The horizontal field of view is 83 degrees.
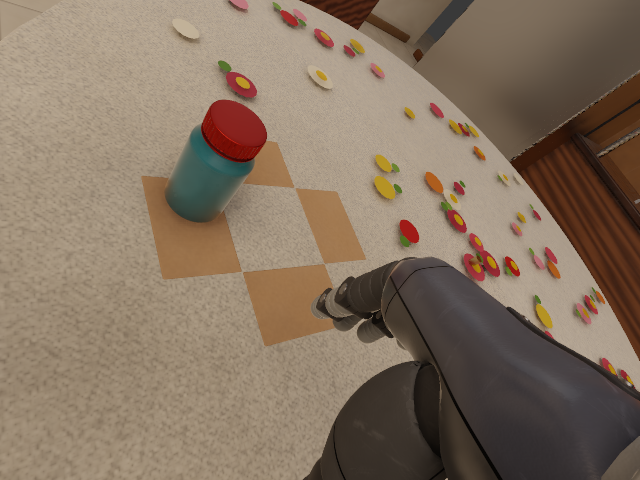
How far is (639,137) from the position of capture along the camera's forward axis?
2.746m

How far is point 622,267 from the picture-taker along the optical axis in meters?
1.865

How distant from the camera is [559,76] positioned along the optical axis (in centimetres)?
181.6

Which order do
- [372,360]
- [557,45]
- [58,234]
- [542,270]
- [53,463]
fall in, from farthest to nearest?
1. [557,45]
2. [542,270]
3. [372,360]
4. [58,234]
5. [53,463]

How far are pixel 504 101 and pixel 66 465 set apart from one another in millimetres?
2326

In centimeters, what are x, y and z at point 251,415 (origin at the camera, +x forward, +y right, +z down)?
(34.9, -6.6, 16.9)

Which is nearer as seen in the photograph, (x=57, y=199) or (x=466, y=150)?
(x=57, y=199)

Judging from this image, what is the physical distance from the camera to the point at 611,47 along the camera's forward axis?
1.660 metres

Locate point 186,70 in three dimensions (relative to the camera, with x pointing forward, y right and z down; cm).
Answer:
(54.5, -20.1, -25.5)

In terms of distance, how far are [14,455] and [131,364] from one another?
0.089 metres

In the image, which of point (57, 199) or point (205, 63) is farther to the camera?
point (205, 63)

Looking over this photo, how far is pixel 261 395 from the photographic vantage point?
0.364 meters

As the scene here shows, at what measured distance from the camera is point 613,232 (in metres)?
1.888

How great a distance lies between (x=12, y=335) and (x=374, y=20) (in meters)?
4.251

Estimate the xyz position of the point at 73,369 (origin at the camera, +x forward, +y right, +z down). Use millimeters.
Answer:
(287, -195, 103)

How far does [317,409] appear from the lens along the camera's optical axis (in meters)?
0.392

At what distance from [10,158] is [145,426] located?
0.901 ft

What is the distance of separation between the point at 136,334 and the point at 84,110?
0.873 feet

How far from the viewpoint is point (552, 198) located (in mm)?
2090

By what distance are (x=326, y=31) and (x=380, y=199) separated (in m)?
0.544

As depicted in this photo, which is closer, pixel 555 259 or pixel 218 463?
pixel 218 463

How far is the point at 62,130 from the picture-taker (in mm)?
382

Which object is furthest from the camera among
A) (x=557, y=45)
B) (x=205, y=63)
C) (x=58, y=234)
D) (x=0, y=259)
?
(x=557, y=45)
